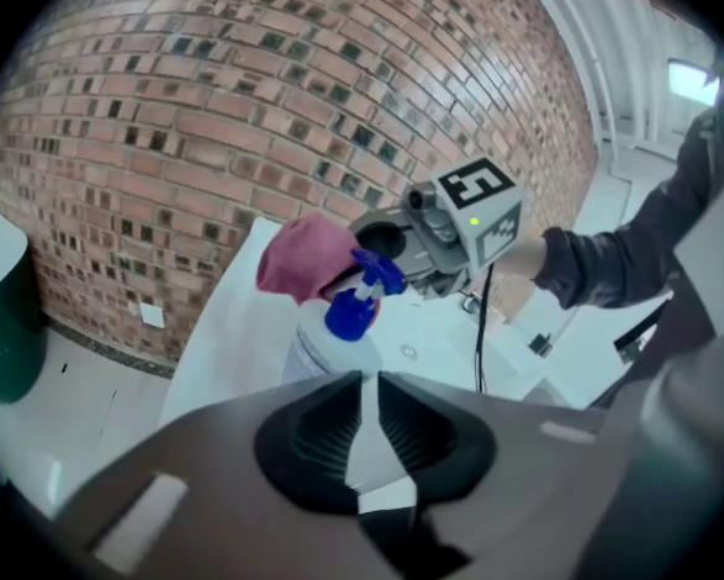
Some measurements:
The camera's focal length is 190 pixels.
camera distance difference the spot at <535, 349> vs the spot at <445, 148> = 0.501 metres
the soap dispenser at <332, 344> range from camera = 0.122 metres
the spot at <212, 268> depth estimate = 0.449 metres
